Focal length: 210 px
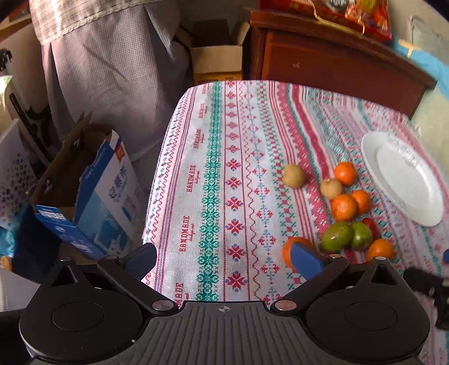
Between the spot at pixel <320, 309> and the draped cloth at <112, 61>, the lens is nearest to the spot at pixel <320, 309>.
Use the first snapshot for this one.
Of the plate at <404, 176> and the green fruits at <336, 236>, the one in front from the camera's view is the green fruits.
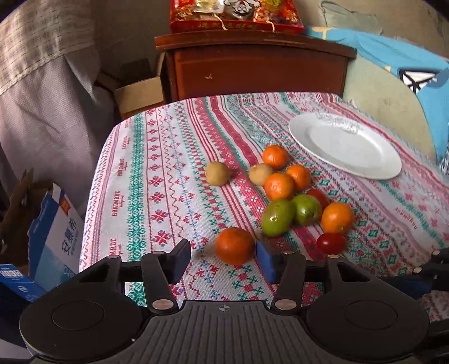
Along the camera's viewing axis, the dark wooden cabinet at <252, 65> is 372 mm out.
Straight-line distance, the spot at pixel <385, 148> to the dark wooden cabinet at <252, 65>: 306 mm.
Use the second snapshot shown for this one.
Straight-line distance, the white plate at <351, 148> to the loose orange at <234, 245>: 263 mm.
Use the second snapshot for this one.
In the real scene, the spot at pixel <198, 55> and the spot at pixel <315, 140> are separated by 264 mm, point to point.
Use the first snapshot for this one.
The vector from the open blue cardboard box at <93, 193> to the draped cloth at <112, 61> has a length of 279 mm.
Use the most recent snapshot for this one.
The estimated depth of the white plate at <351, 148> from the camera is 290 mm.
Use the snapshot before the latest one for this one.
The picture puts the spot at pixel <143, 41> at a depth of 318 mm.
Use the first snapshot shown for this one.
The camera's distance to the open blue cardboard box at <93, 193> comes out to 343 mm.
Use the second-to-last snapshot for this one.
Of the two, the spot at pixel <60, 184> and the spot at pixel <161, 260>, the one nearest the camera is the spot at pixel <161, 260>.
